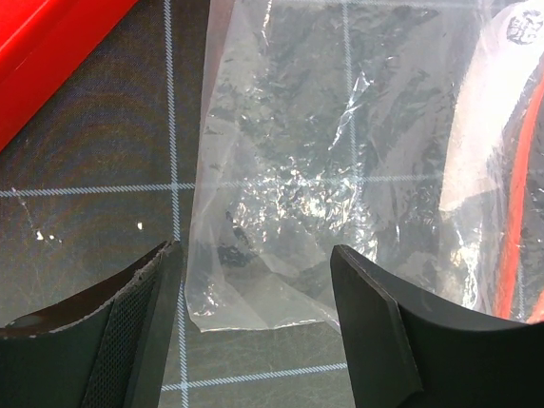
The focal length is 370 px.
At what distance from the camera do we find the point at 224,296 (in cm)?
20.4

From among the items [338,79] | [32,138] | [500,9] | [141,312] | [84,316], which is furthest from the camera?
[500,9]

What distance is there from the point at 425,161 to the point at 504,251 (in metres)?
0.078

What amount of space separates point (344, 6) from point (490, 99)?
110mm

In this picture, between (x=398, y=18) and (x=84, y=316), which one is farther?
(x=398, y=18)

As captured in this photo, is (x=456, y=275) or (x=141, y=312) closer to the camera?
(x=141, y=312)

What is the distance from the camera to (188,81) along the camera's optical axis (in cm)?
20.5

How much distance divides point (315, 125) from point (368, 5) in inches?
3.24

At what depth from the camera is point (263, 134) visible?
212mm

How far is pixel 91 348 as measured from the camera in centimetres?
7.1

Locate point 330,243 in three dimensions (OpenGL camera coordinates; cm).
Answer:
(3.4, -2.3, -21.7)

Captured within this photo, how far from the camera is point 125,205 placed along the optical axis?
0.643 ft

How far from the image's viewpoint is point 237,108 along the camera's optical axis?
0.210 m

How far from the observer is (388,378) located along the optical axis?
8.7cm

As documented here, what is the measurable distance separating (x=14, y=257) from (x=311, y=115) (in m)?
0.175

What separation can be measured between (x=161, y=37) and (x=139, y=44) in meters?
0.012

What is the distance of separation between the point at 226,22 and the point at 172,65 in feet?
0.130

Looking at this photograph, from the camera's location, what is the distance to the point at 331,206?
0.218m

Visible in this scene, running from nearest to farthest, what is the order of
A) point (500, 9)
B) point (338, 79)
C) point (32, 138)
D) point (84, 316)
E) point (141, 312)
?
point (84, 316) < point (141, 312) < point (32, 138) < point (338, 79) < point (500, 9)

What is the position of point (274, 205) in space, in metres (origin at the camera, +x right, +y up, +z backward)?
(0.001, -0.001, -0.211)

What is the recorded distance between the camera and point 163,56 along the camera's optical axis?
0.666ft

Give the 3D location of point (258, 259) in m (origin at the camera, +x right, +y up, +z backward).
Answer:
(-0.008, -0.031, -0.209)

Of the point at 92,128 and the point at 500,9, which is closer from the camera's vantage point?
the point at 92,128
